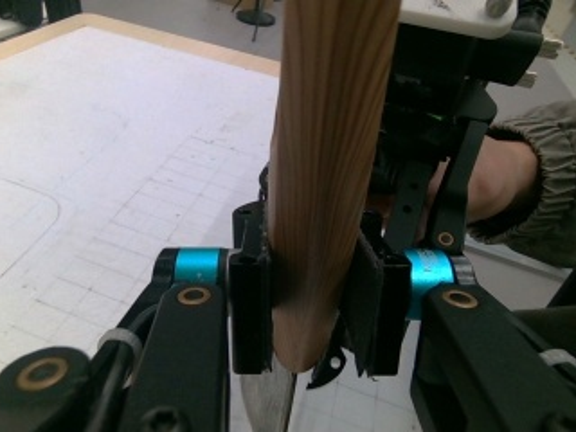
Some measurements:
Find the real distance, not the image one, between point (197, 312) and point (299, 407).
17.9 cm

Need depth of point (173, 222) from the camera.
30.2 cm

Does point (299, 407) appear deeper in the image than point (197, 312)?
yes

